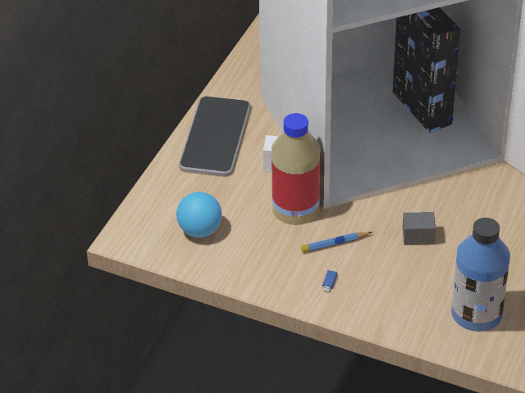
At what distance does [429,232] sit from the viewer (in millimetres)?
2072

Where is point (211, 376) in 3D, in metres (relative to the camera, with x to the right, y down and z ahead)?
(-0.092, 0.324, 3.027)

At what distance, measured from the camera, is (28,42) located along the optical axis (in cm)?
228.4

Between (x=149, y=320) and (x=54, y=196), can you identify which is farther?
(x=149, y=320)

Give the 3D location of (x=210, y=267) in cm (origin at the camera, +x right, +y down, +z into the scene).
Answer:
(-6.4, 8.7, 206.5)

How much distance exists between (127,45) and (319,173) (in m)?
0.61

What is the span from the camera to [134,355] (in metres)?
3.00

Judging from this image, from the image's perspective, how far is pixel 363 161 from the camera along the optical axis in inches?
86.14

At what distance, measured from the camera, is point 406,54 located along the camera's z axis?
86.90 inches

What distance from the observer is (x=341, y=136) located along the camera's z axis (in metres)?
2.22

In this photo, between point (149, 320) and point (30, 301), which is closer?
point (30, 301)

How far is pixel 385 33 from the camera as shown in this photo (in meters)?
2.30

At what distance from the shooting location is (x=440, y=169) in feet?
7.14

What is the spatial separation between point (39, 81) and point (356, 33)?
44.8cm

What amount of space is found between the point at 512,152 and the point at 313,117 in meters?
0.28

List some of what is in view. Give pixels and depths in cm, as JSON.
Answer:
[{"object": "block", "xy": [418, 228], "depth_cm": 206.8}, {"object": "plug", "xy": [329, 280], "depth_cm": 203.8}]

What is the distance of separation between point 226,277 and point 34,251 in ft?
1.73

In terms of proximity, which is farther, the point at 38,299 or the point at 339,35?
the point at 38,299
